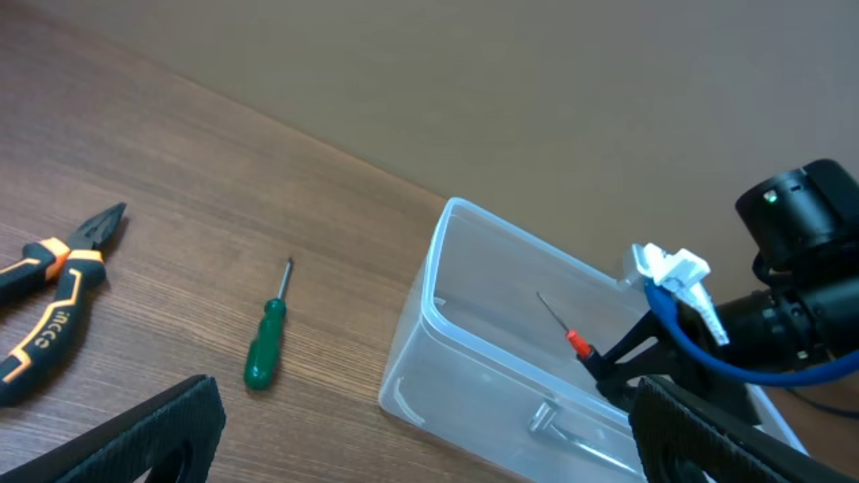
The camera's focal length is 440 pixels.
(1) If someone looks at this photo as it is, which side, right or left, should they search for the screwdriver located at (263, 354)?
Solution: Left
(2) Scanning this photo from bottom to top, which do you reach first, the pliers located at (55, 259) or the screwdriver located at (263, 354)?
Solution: The screwdriver
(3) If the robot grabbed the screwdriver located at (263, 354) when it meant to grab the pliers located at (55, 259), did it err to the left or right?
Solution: Right
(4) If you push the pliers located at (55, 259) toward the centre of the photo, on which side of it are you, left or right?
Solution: Left
